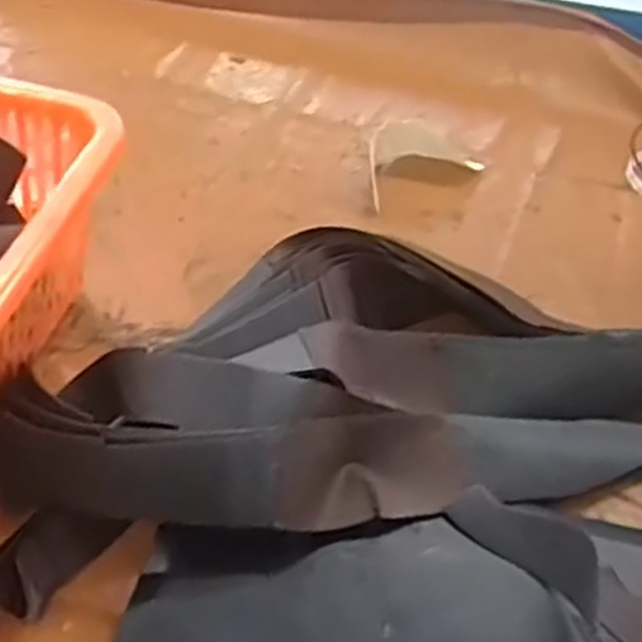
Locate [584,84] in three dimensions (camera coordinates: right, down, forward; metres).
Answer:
(0.304, -0.272, 0.951)

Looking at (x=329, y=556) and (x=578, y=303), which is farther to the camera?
(x=578, y=303)

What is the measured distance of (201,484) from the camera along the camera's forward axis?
20.13 inches

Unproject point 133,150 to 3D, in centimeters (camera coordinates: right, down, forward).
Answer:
(-18.0, -16.6, 82.0)

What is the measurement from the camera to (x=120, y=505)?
521mm

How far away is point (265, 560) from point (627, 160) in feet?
1.939

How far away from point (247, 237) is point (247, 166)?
0.110m

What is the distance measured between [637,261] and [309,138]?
1.106 feet

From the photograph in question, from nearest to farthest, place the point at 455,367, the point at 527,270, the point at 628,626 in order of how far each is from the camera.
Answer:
1. the point at 628,626
2. the point at 455,367
3. the point at 527,270

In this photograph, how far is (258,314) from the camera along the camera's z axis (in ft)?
2.079

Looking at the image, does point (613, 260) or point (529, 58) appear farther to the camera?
point (529, 58)

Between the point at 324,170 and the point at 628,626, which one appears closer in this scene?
the point at 628,626

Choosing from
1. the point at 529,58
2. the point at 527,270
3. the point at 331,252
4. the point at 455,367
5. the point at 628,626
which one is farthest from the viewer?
the point at 529,58

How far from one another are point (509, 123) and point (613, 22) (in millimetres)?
208

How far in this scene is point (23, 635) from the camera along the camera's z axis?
49.7cm

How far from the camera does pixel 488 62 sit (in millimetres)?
991

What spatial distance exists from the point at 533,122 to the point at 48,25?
0.615m

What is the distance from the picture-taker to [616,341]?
0.591 meters

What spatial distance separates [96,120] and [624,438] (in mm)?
421

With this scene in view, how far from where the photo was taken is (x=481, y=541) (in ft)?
1.727

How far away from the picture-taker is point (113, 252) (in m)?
0.727

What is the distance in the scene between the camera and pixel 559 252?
29.50 inches

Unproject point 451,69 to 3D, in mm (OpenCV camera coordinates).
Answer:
(160, -308, 1014)
